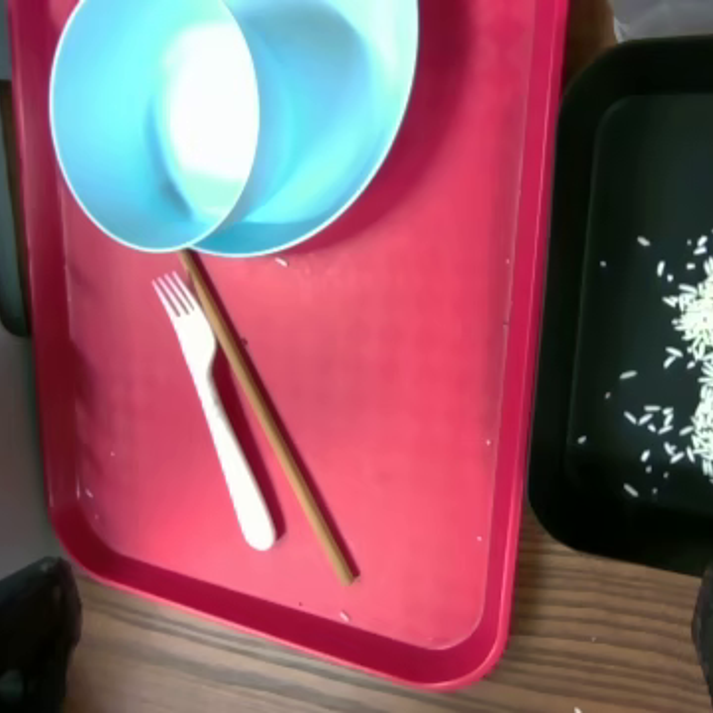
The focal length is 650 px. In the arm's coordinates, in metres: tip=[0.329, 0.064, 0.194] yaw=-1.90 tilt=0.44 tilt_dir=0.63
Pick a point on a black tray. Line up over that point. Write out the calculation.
Black tray: at (676, 98)
Going straight down, the gripper lands at: (547, 372)
Offset right in the picture ≈ 0.039 m
Offset up in the picture ≈ 0.104 m
Picture right, in the arm's axes = (cos(yaw), sin(yaw)) = (cos(-1.90), sin(-1.90)) = (-0.323, -0.946)
Picture up, in the arm's axes = (-sin(yaw), cos(yaw)) = (0.946, -0.323)
Move = offset right × picture right + offset up × picture up = 0.039 × (-0.323, -0.946) + 0.104 × (0.946, -0.323) = (0.086, -0.070) m
Target = tip + move = (0.329, 0.064) + (0.086, -0.070) = (0.415, -0.006) m
Distance to move = √(0.086² + (-0.070)²) = 0.111 m
Already lined up (within 0.02 m)? 0.111 ≥ 0.02, so no
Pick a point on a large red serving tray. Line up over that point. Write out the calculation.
Large red serving tray: at (385, 327)
Going straight down, the gripper lands at: (547, 372)
Offset right in the picture ≈ -0.082 m
Offset up in the picture ≈ 0.009 m
Picture right, in the arm's axes = (cos(yaw), sin(yaw)) = (cos(-1.90), sin(-1.90)) = (-0.323, -0.946)
Picture up, in the arm's axes = (-sin(yaw), cos(yaw)) = (0.946, -0.323)
Move = offset right × picture right + offset up × picture up = -0.082 × (-0.323, -0.946) + 0.009 × (0.946, -0.323) = (0.035, 0.075) m
Target = tip + move = (0.329, 0.064) + (0.035, 0.075) = (0.364, 0.139) m
Distance to move = √(0.035² + 0.075²) = 0.083 m
Already lined up (within 0.02 m)? 0.083 ≥ 0.02, so no
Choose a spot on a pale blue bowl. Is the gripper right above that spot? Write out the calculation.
Pale blue bowl: at (151, 88)
Going straight down, the gripper lands at: (547, 372)
Offset right in the picture ≈ -0.210 m
Offset up in the picture ≈ 0.128 m
Picture right, in the arm's axes = (cos(yaw), sin(yaw)) = (cos(-1.90), sin(-1.90)) = (-0.323, -0.946)
Picture up, in the arm's axes = (-sin(yaw), cos(yaw)) = (0.946, -0.323)
Move = offset right × picture right + offset up × picture up = -0.210 × (-0.323, -0.946) + 0.128 × (0.946, -0.323) = (0.189, 0.157) m
Target = tip + move = (0.329, 0.064) + (0.189, 0.157) = (0.518, 0.221) m
Distance to move = √(0.189² + 0.157²) = 0.246 m
Lined up (within 0.02 m)? 0.246 ≥ 0.02, so no
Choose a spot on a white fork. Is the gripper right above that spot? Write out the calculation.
White fork: at (197, 337)
Going straight down, the gripper lands at: (547, 372)
Offset right in the picture ≈ -0.191 m
Offset up in the picture ≈ -0.002 m
Picture right, in the arm's axes = (cos(yaw), sin(yaw)) = (cos(-1.90), sin(-1.90)) = (-0.323, -0.946)
Picture up, in the arm's axes = (-sin(yaw), cos(yaw)) = (0.946, -0.323)
Move = offset right × picture right + offset up × picture up = -0.191 × (-0.323, -0.946) + (-0.002) × (0.946, -0.323) = (0.060, 0.181) m
Target = tip + move = (0.329, 0.064) + (0.060, 0.181) = (0.389, 0.245) m
Distance to move = √(0.060² + 0.181²) = 0.191 m
Lined up (within 0.02 m)? 0.191 ≥ 0.02, so no
